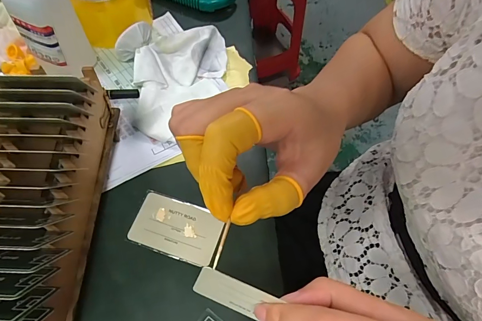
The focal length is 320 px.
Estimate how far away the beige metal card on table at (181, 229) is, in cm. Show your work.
Edges: (137, 212), (217, 243)
Physical size ~ 8.4 cm
Apparent size = sqrt((217 - 137)**2 + (243 - 212)**2) = 86 px
Distance = focal length * physical size / apparent size = 320 * 8.4 / 86 = 31.3 cm
